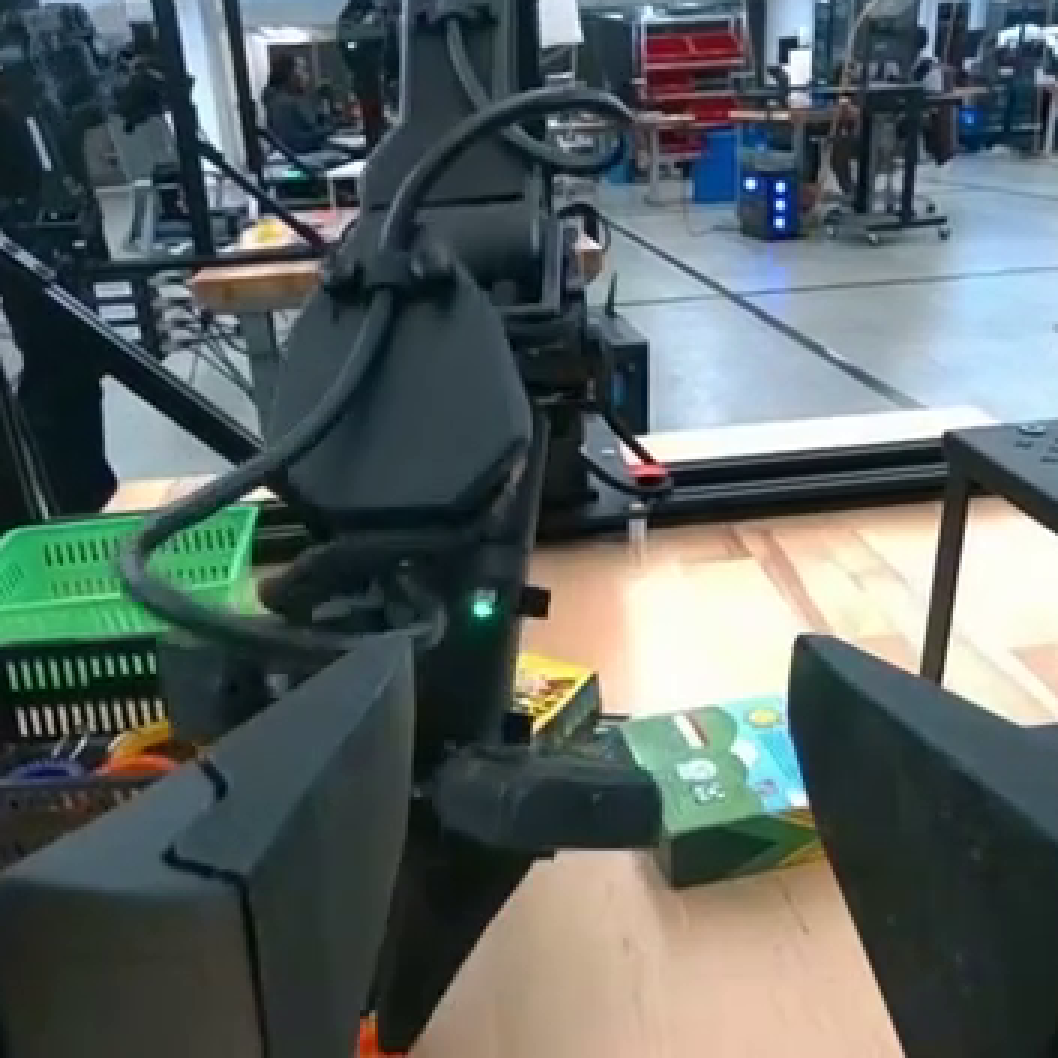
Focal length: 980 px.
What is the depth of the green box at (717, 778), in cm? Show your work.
Real size ≈ 7.1 cm
Endpoints: (701, 709), (741, 872)
Size in pixels = √((741 − 701)² + (872 − 709)²) = 168 px
Distance = focal length × real size / size in pixels = 980 × 7.1 / 168 = 41.4 cm
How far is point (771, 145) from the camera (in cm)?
540.7
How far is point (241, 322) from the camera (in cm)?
182.5
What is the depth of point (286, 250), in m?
1.91
